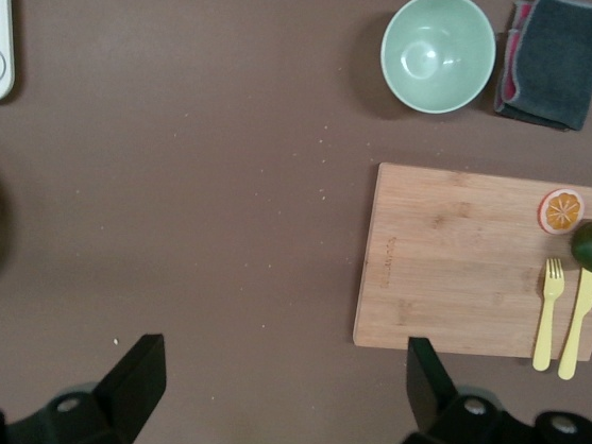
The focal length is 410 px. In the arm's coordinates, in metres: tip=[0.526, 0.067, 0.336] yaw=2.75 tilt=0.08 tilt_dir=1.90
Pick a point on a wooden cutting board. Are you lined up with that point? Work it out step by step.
Wooden cutting board: pixel (459, 248)
Where the gripper would land: (289, 197)
Error right in the image ≈ 0.207 m
Error up in the image ≈ -0.067 m
Image right, in the arm's axes = (cos(yaw), sin(yaw)) = (cos(2.75), sin(2.75)) = (-0.924, 0.382)
Image up, in the arm's axes = (-sin(yaw), cos(yaw)) = (-0.382, -0.924)
Move = error right * image right + error up * image up = 0.207 * (-0.924, 0.382) + (-0.067) * (-0.382, -0.924) = (-0.166, 0.141) m
Goal = tip + move = (0.526, 0.067) + (-0.166, 0.141) = (0.360, 0.208) m
Length of the move = sqrt((-0.166)^2 + 0.141^2) = 0.218 m
Lined up (within 0.02 m)? 0.218 >= 0.02, so no
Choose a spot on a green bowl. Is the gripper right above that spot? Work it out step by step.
Green bowl: pixel (438, 47)
Where the gripper would land: (289, 197)
Error right in the image ≈ 0.168 m
Error up in the image ≈ 0.169 m
Image right, in the arm's axes = (cos(yaw), sin(yaw)) = (cos(2.75), sin(2.75)) = (-0.924, 0.382)
Image up, in the arm's axes = (-sin(yaw), cos(yaw)) = (-0.382, -0.924)
Move = error right * image right + error up * image up = 0.168 * (-0.924, 0.382) + 0.169 * (-0.382, -0.924) = (-0.220, -0.092) m
Goal = tip + move = (0.526, 0.067) + (-0.220, -0.092) = (0.306, -0.025) m
Length of the move = sqrt((-0.220)^2 + (-0.092)^2) = 0.238 m
Lined up (within 0.02 m)? 0.238 >= 0.02, so no
